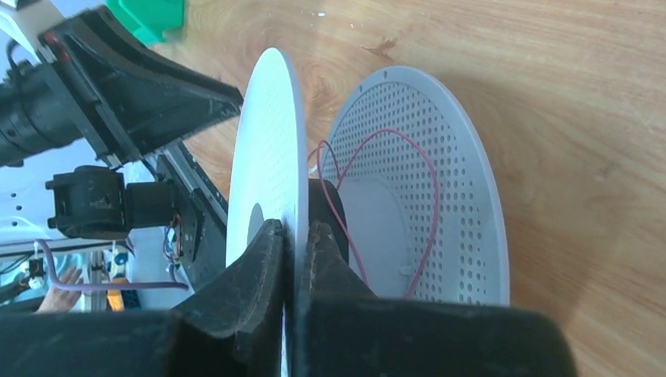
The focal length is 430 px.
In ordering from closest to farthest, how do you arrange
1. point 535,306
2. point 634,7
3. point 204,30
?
point 634,7
point 535,306
point 204,30

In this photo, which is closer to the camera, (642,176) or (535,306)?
(642,176)

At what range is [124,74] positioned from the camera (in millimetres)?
274

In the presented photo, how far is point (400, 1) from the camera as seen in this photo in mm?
241

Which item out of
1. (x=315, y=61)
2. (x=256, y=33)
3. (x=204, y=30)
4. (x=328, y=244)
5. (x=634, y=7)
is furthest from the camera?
(x=204, y=30)

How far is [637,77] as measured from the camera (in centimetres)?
15.4

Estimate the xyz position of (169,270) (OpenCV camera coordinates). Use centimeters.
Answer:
(-24.8, 12.4, 64.1)

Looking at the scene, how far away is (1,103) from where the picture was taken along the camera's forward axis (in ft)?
0.92

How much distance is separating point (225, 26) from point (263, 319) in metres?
0.43

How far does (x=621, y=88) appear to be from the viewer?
6.20 inches

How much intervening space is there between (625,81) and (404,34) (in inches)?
4.56

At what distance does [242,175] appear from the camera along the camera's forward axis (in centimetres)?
23.5

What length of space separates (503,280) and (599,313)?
0.06 metres

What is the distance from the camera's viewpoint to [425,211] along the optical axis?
0.614ft

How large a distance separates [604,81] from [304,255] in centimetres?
13.2

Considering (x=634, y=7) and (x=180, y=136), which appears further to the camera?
(x=180, y=136)

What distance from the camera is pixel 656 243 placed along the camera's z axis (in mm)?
153

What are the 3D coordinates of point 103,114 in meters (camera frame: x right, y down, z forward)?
(-0.154, -0.050, 0.280)

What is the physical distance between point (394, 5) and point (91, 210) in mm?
428

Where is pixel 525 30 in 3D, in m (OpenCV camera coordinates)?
(0.081, -0.067, 0.184)

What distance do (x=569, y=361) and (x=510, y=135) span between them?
175 millimetres

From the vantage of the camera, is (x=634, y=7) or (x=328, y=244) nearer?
(x=328, y=244)

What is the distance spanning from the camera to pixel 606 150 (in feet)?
0.54
